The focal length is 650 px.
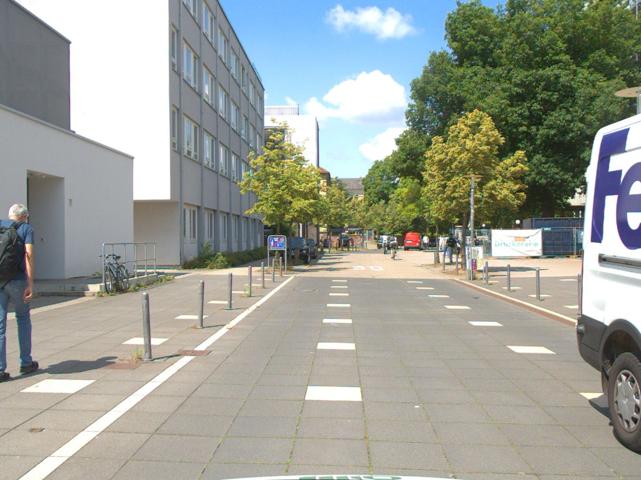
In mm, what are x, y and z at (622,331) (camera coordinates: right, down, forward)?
(2378, 684, 5121)

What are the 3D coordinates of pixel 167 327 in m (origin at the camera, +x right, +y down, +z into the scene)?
(-2.63, 1.44, 11.12)

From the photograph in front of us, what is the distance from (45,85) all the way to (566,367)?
736 inches

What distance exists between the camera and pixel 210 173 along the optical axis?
38429mm

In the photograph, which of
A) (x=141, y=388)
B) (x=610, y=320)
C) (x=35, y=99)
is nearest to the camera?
(x=610, y=320)

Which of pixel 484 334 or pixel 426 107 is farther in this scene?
pixel 426 107

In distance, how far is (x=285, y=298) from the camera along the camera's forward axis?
55.5 feet

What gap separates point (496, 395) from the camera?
6.60 m

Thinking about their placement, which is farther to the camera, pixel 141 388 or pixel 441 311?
pixel 441 311

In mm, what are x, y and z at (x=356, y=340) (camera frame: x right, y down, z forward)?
(563, 1499, 10140)

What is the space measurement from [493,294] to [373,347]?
1046cm

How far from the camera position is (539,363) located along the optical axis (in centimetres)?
830

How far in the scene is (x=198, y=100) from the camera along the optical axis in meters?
35.4

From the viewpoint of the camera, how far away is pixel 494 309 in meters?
14.8

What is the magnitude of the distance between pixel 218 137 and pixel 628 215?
122 feet

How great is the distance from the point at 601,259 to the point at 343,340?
203 inches

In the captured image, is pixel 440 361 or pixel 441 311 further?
pixel 441 311

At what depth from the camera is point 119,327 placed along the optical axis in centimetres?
1111

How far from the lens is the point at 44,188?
18.9 m

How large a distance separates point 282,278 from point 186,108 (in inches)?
460

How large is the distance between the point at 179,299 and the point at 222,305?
72.3 inches

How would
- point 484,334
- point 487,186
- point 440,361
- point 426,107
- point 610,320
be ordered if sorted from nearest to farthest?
1. point 610,320
2. point 440,361
3. point 484,334
4. point 487,186
5. point 426,107

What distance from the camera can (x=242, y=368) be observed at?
7.84 m
